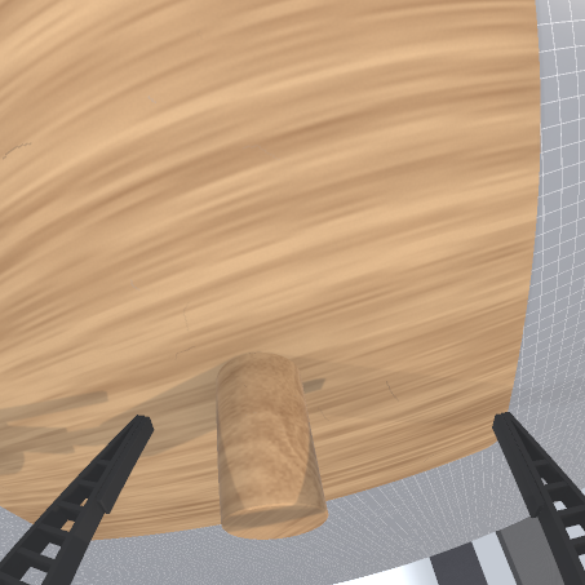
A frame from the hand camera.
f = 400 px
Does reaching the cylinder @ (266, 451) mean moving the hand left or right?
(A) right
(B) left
(B) left
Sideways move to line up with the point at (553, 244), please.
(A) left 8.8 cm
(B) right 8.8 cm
(B) right 8.8 cm
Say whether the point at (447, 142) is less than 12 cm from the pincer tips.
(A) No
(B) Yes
(B) Yes
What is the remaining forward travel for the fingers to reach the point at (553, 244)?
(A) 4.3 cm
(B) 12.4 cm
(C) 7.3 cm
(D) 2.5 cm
(A) 4.3 cm
